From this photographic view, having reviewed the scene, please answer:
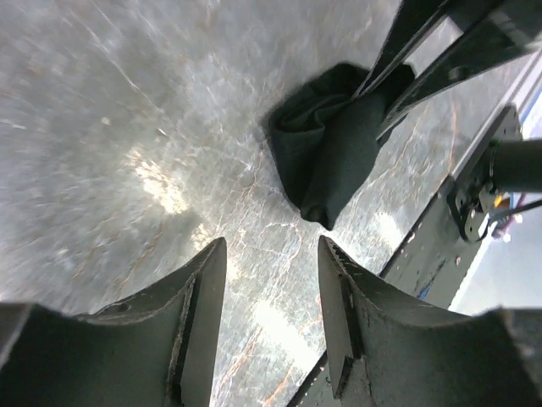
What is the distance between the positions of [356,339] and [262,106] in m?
0.164

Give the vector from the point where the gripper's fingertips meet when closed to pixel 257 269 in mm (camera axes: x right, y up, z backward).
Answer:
(-10, -23, -65)

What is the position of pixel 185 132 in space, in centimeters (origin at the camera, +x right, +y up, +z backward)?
(-4.9, 3.9, -18.0)

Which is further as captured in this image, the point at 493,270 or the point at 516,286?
the point at 516,286

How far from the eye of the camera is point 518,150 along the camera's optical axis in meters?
0.363

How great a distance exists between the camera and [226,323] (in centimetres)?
20.2

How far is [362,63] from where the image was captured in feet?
0.866

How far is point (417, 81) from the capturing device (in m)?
0.182

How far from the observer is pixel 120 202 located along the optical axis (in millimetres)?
163

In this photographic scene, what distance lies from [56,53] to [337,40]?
0.184 m

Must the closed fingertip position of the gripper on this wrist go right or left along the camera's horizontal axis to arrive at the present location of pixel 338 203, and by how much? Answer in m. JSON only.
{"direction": "right", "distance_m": 0.040}

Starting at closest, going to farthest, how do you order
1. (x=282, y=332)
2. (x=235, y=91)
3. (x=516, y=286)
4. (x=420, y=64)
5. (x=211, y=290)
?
(x=211, y=290) < (x=235, y=91) < (x=282, y=332) < (x=420, y=64) < (x=516, y=286)

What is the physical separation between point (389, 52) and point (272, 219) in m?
0.120

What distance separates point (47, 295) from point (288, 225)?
0.139 m

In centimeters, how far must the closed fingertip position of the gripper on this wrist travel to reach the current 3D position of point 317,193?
6.3

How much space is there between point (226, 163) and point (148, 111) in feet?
0.167

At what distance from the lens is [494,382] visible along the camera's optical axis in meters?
0.035

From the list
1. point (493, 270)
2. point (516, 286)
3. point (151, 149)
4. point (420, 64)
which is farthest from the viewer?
point (516, 286)

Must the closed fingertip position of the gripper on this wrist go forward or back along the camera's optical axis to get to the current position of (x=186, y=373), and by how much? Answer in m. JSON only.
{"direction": "back", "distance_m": 0.068}

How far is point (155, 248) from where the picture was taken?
0.174 meters

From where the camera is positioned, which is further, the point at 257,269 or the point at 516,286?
the point at 516,286

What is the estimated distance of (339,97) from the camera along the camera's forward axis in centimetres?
21.6

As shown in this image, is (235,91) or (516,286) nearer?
(235,91)

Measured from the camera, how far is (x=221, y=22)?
0.623ft

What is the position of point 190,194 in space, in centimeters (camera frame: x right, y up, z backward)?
(-4.7, 0.6, -18.4)

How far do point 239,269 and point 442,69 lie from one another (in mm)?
157

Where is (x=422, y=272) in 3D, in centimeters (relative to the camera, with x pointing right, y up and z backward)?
(14.7, -6.8, -33.1)
